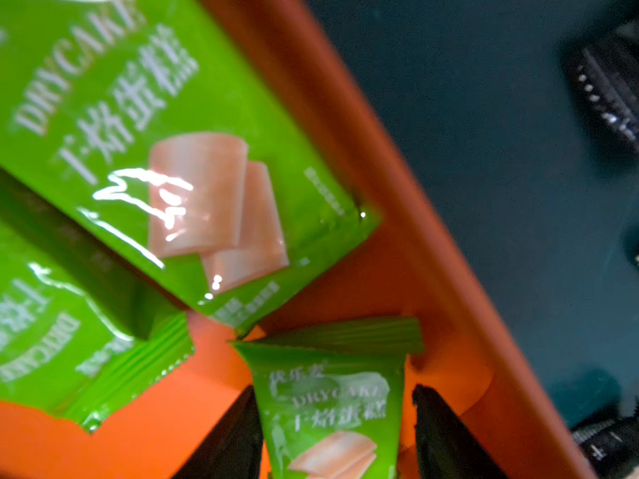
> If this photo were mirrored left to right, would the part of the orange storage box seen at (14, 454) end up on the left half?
No
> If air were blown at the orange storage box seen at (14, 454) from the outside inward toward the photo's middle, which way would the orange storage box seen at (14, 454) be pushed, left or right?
Right
